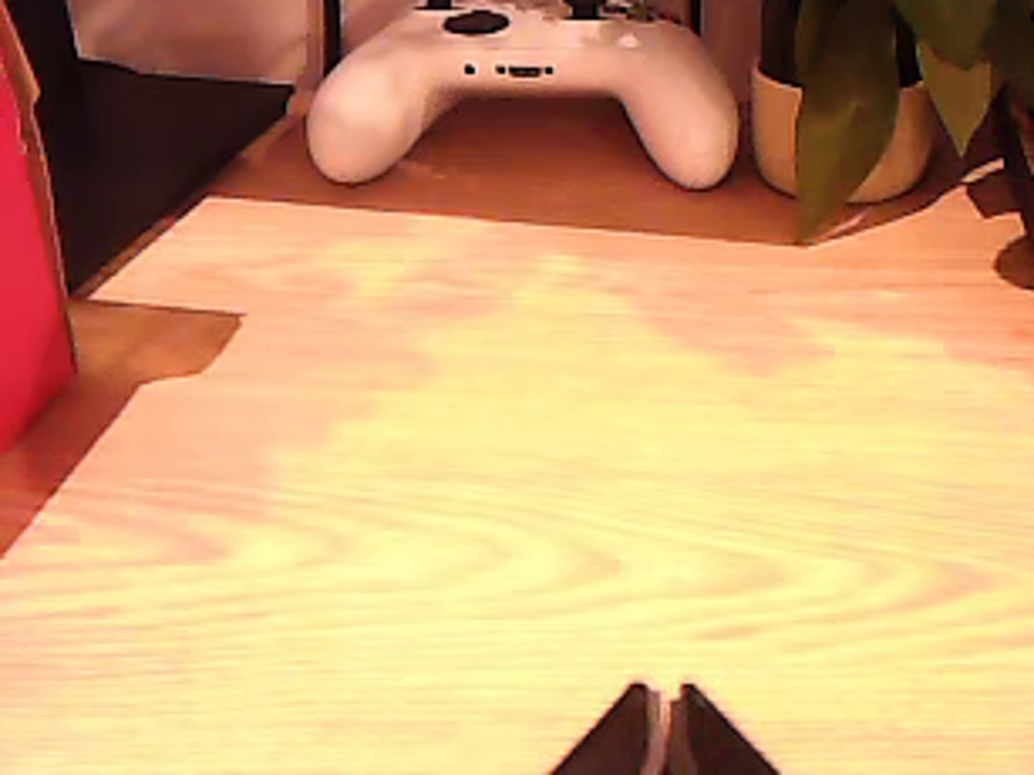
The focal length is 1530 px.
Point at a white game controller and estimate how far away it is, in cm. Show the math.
Pixel: (453, 52)
Edges: (321, 83), (726, 87)
Span in the image = √((726 − 321)² + (87 − 83)²) = 405 px
True span ≈ 15.1 cm
Distance = focal length × true span ÷ span in the image = 1530 × 15.1 ÷ 405 = 57.0 cm
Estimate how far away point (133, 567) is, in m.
0.38
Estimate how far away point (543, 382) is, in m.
0.45
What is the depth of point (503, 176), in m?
0.58
